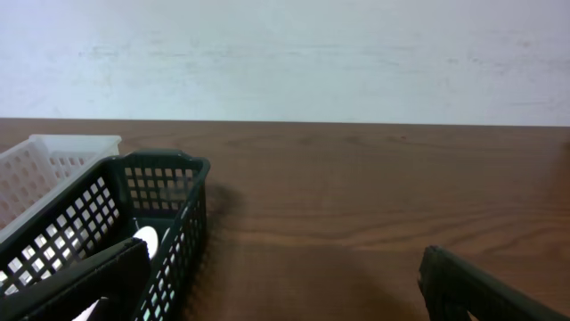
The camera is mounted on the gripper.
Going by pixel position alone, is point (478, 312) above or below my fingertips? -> below
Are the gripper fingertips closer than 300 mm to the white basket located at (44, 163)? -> no
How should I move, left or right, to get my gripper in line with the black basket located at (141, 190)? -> left
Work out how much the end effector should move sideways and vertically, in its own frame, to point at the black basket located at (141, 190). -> left 166 mm / down 101 mm
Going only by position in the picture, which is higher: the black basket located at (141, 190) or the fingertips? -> the black basket located at (141, 190)
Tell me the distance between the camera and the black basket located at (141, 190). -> 336 mm
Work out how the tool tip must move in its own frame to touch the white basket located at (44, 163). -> left 302 mm / down 84 mm / forward 253 mm
